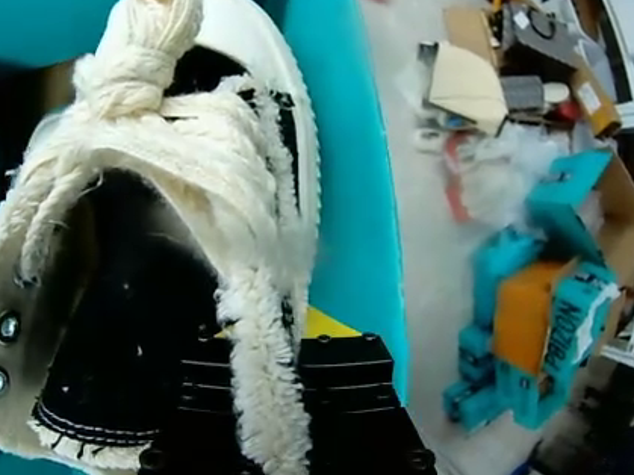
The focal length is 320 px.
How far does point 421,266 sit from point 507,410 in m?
1.052

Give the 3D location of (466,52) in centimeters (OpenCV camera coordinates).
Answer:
(59.2, -67.7, 97.5)

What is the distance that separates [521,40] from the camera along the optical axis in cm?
86.3

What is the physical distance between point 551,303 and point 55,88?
1208 millimetres

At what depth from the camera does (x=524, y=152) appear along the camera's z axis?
1.055 meters

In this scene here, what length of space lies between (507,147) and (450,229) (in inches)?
15.48

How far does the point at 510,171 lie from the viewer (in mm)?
1081

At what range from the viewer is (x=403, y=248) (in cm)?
113.9

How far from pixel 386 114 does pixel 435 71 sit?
24.4cm

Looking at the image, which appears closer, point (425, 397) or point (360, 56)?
point (360, 56)

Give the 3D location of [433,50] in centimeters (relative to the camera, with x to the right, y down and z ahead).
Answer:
(45.5, -67.8, 99.4)

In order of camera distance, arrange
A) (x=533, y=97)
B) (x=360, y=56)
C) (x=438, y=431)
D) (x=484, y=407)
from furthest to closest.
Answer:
1. (x=438, y=431)
2. (x=484, y=407)
3. (x=533, y=97)
4. (x=360, y=56)

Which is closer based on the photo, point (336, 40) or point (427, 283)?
point (336, 40)

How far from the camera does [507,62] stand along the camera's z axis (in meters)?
1.033

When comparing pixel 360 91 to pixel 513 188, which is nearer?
pixel 360 91

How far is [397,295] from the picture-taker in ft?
0.410

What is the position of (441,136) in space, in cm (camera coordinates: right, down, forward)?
(47.4, -36.3, 110.0)

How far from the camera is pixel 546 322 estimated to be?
82.2 cm

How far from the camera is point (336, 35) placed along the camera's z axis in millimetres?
118

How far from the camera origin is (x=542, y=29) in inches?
34.35

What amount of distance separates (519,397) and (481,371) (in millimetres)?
232

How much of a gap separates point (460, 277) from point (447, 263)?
0.342 feet

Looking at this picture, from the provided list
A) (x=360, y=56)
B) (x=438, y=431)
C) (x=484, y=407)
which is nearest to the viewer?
(x=360, y=56)
